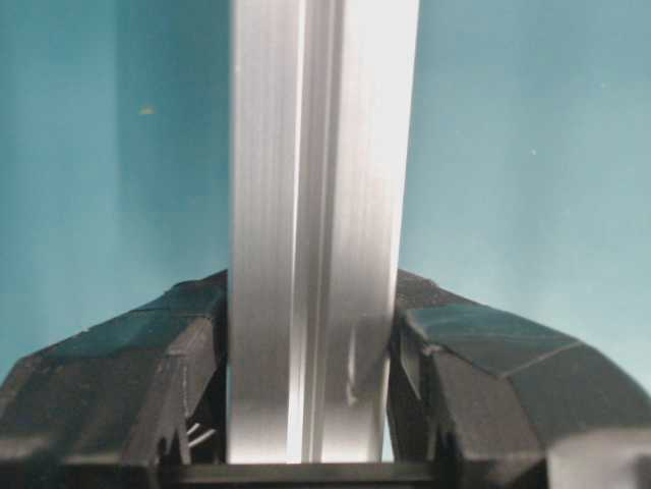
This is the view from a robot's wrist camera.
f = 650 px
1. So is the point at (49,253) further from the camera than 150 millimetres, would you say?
yep
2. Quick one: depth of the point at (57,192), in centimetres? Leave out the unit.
20.5
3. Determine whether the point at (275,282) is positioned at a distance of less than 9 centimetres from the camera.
nope
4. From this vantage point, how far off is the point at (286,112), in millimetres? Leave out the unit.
109
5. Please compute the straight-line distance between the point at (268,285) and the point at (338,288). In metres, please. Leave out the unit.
0.012
